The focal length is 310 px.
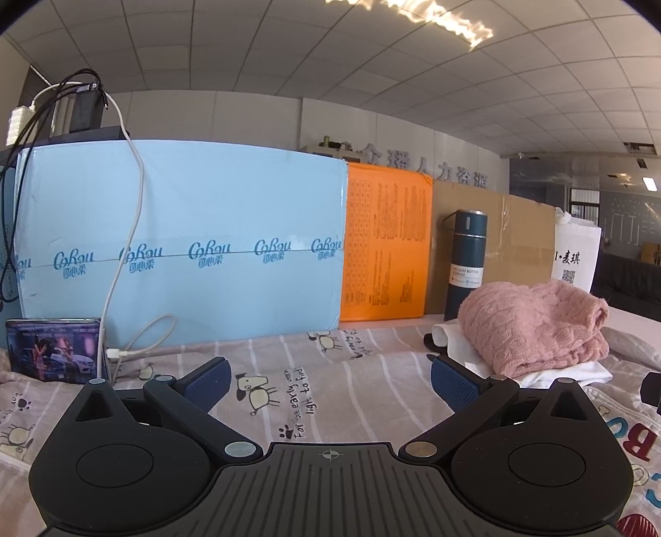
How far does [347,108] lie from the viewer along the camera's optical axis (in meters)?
3.875

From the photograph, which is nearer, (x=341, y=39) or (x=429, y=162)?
(x=341, y=39)

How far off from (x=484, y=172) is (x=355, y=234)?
5714 millimetres

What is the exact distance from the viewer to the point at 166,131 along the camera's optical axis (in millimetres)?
3081

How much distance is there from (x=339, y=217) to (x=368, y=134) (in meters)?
4.213

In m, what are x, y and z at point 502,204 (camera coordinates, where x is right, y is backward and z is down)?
(0.378, -0.596, -0.178)

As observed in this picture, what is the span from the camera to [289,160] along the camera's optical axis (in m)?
0.385

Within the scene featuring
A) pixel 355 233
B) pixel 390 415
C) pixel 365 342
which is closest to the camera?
pixel 390 415

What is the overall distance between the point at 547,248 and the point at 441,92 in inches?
132.95

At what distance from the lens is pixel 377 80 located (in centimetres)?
299.5

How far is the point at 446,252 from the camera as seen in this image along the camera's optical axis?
1.897ft

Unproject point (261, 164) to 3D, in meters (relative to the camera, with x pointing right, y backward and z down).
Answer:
(-0.090, -0.363, -0.152)

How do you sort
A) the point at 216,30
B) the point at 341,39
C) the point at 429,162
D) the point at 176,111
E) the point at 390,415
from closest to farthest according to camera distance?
the point at 390,415, the point at 216,30, the point at 341,39, the point at 176,111, the point at 429,162

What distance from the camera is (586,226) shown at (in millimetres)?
655

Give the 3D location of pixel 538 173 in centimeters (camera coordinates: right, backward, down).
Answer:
(396.6, -470.3, -214.7)

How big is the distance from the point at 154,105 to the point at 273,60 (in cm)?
167.3

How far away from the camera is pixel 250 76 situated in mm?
2920

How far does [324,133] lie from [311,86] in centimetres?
72.8

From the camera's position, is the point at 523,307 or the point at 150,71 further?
the point at 150,71

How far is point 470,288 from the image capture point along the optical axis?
52.3 centimetres

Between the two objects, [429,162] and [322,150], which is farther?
[429,162]

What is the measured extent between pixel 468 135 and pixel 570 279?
470.9cm

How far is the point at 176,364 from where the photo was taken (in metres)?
0.308
